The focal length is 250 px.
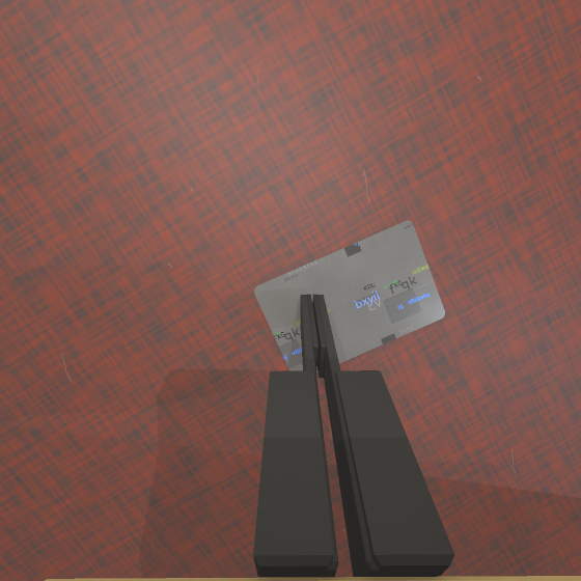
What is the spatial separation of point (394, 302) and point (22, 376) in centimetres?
18.9

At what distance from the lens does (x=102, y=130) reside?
11.5 cm

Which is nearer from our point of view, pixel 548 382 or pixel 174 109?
pixel 174 109

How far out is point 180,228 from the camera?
121 millimetres

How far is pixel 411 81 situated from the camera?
0.389 feet

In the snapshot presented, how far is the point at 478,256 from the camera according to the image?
12.9 cm

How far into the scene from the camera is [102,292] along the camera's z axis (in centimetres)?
12.2

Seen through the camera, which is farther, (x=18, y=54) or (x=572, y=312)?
(x=572, y=312)

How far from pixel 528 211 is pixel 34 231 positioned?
0.791 ft

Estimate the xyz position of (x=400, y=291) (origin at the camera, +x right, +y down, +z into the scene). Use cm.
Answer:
(5.6, 0.0, 12.8)

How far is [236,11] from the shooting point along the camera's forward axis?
0.112 m

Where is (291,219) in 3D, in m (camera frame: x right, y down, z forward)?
(0.000, -0.035, 0.123)

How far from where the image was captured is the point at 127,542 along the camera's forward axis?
0.136m

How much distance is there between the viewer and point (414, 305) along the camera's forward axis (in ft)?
0.424

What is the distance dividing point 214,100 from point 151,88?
28 mm

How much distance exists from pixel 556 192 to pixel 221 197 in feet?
0.551
